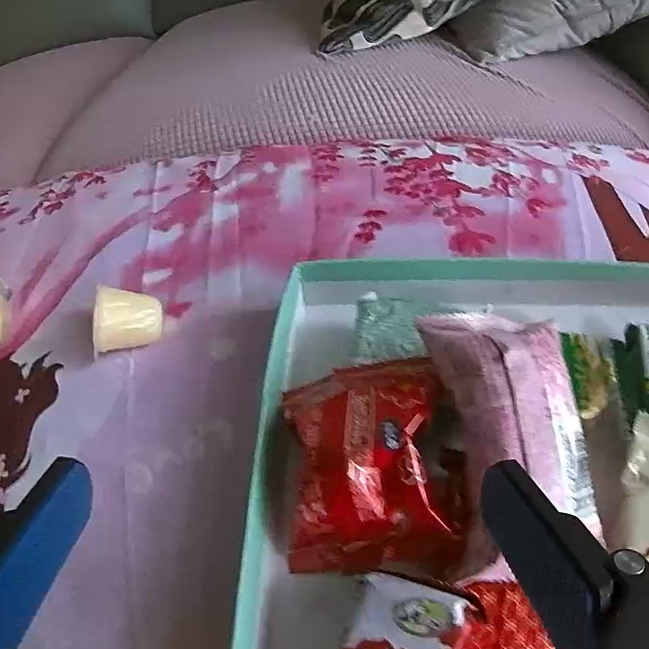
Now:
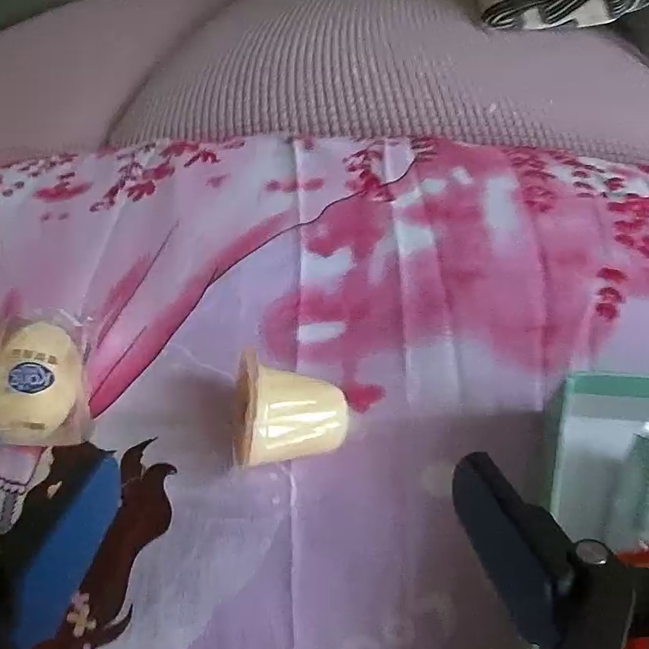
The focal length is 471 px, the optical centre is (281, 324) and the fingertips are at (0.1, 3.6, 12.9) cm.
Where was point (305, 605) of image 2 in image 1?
[133, 436]
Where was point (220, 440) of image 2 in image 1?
[90, 346]
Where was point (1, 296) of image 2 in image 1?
out of view
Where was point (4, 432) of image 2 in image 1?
out of view
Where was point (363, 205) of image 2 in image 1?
[195, 196]
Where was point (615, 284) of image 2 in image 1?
[376, 219]
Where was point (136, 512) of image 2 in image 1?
[36, 395]
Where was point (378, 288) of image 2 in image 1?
[195, 245]
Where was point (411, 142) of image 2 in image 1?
[241, 151]
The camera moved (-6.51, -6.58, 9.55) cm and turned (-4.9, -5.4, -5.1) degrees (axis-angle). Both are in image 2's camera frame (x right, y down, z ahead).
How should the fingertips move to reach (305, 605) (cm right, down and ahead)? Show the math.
Same point in image 1: (133, 436)
Lens distortion: too large to triangulate
Depth ≈ 14.0 cm
Right of the camera ≈ 0.8 cm
Down from the camera ≈ 9.6 cm
From the fingertips = (right, down, depth) - fingertips = (0.8, 9.6, 14.0) - (0.1, 3.6, 12.9) = (0.7, 6.0, 1.1) cm
If I closed now, would that point be between the fingertips? no
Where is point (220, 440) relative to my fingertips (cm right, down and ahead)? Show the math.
Same point in image 1: (90, 346)
Lens distortion: small
With the camera's turn undone = (90, 346) rotated by (4.9, 5.4, 5.1) degrees = (140, 291)
Disparity in y = 291 - 440 = -149 px
Pixels from centre = 291 - 324 = -33 px
Depth = (focal length · move down - pixels from centre · move ahead) / disparity = (471 · (-6.58) - (-33) · 9.55) / (-149) = (-3099.18 - (-315.15)) / (-149) = -2784.03 / (-149) = 18.7 cm
Right of the camera ≈ -2.5 cm
Down from the camera ≈ 4.8 cm
From the fingertips = (right, down, depth) - fingertips = (-2.5, 4.8, 18.7) - (0.1, 3.6, 12.9) = (-2.6, 1.2, 5.8) cm
If I closed now, would that point be between the fingertips? no
